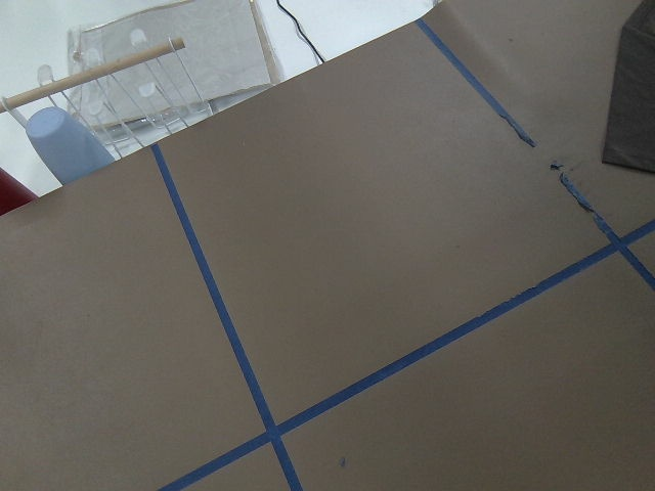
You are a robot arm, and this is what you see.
[request] What's the distance to the spot at (110, 406) from the camera position? I need it in cm.
[reply] around 49.0 cm
[request] Find the distance between the spot at (48, 395) and the camera. I need it in cm.
[reply] around 50.4 cm
[request] Check: the spot at (620, 274) nearer than 60 cm to camera? (yes/no)
[reply] yes
[request] closest to cam between the spot at (246, 103) and the spot at (160, 406)?
[reply] the spot at (160, 406)
[request] Say the depth of the spot at (234, 227). I need it in cm.
[reply] around 56.2 cm
[request] Guess how far the spot at (541, 243) is from the lens. I need it in cm.
[reply] around 50.7 cm
